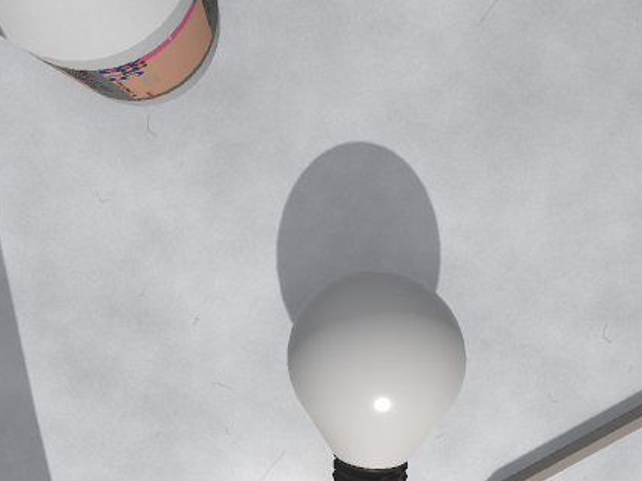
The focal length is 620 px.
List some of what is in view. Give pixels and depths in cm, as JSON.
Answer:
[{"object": "bulb", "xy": [374, 383], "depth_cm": 18.2}]

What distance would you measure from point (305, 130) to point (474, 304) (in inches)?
3.61

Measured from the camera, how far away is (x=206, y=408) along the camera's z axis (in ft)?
0.777

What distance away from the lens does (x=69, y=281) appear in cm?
22.7

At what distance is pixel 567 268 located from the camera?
24.7cm

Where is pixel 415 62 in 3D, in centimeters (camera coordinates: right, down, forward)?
(3.3, -6.4, 23.4)

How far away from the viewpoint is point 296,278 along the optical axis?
0.236m

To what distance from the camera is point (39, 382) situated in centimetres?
22.9

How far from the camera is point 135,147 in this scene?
22.6 centimetres

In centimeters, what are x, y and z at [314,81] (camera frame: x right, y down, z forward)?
(-0.3, -5.7, 23.1)

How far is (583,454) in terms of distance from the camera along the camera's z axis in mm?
246

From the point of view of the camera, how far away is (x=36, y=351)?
228mm
